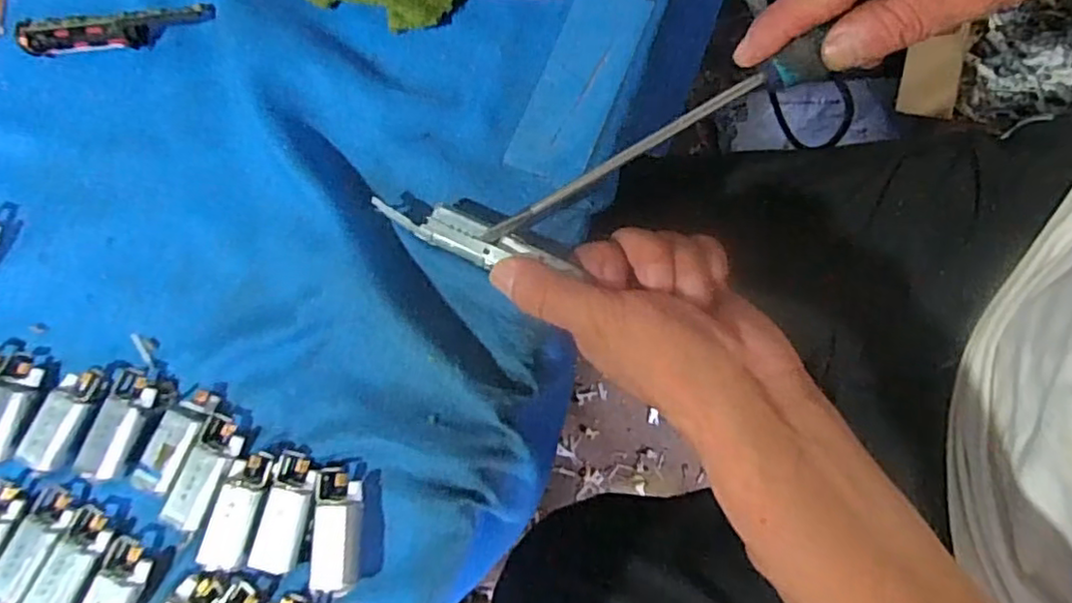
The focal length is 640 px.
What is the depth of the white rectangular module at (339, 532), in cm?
27.6
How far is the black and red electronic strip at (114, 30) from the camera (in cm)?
35.1
